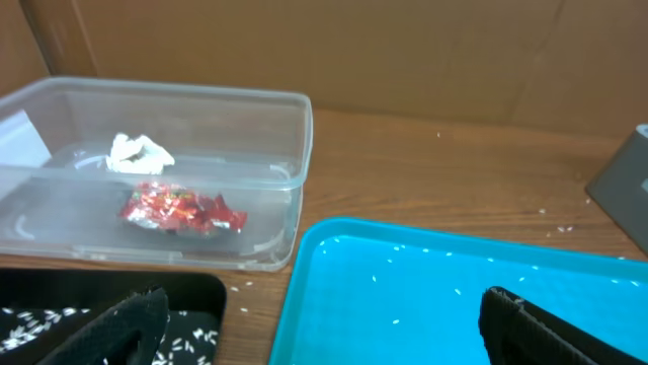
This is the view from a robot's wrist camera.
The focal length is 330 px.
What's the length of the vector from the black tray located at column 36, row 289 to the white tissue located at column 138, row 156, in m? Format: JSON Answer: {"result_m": 0.178}
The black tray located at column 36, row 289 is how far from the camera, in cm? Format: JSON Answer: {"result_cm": 25.8}
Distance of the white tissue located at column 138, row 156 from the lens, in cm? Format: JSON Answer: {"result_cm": 39.3}
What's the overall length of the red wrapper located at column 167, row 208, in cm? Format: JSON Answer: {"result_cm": 9.8}
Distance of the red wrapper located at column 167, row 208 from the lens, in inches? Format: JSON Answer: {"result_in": 10.9}
